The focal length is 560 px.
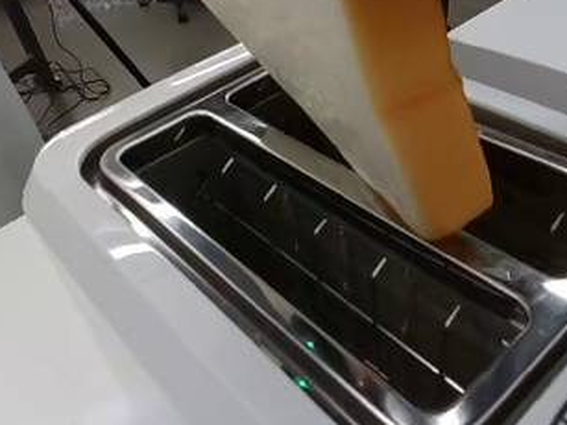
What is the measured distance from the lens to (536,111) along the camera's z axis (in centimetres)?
18.0

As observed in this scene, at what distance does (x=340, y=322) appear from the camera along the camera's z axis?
19.1 centimetres

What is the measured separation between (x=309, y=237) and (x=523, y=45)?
3.992 feet

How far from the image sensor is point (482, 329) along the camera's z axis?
0.465 feet

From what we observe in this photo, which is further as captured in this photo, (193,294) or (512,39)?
(512,39)

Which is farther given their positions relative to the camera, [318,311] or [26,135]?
[26,135]

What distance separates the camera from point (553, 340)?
12.1 centimetres

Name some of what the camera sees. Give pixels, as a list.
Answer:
- bread (394,98)

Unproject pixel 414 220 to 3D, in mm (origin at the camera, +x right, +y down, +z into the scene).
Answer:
(33, 2, 142)

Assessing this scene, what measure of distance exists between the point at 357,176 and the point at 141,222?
0.07 m

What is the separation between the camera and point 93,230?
16.9 centimetres

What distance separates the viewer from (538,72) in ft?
3.86

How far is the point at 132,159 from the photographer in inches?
7.81

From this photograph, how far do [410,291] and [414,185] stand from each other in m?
0.04

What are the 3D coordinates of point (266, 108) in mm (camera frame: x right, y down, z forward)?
(-7, -42, 226)

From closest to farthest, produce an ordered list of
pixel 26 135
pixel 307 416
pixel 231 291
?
pixel 307 416 → pixel 231 291 → pixel 26 135

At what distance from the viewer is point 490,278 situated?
13.8 centimetres

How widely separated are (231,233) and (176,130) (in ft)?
0.15
